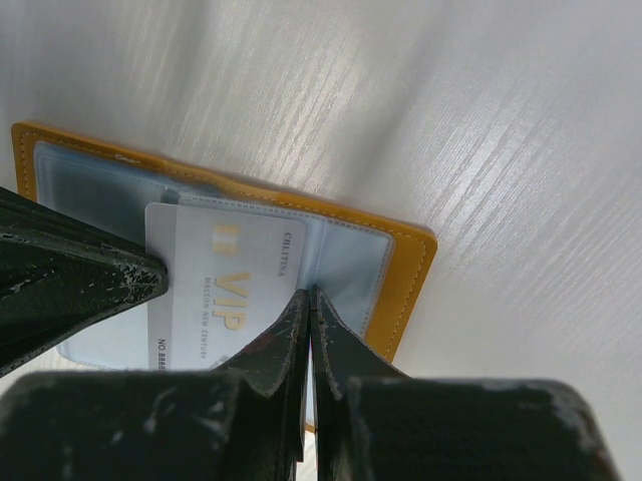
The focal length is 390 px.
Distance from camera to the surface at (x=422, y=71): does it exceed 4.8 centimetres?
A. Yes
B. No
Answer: A
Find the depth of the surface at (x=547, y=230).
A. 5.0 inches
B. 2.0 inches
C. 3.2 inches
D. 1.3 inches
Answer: A
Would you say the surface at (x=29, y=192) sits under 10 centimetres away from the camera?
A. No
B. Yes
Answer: A
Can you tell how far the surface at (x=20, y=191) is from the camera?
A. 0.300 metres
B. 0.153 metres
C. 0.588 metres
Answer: B
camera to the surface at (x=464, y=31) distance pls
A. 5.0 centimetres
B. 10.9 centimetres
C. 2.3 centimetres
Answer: B
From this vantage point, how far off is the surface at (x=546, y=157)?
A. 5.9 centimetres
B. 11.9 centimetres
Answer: B
